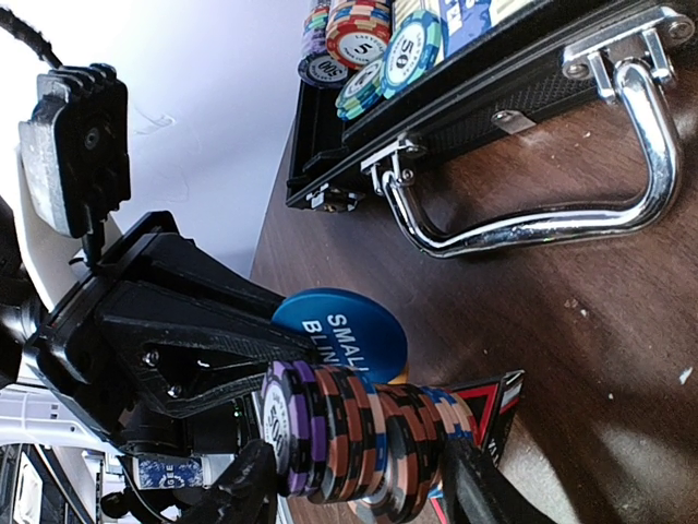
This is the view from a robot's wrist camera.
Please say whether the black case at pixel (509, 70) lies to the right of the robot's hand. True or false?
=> True.
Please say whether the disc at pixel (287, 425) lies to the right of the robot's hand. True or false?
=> False.
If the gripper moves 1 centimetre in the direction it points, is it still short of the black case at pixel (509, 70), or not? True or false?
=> True.
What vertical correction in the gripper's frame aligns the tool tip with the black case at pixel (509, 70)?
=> 99 mm up.
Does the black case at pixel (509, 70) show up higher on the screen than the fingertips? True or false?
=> True.
